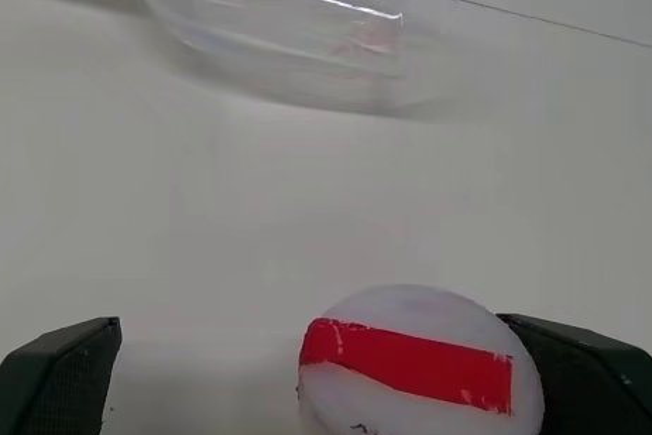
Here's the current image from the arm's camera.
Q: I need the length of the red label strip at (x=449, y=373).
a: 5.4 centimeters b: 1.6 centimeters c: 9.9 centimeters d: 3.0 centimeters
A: d
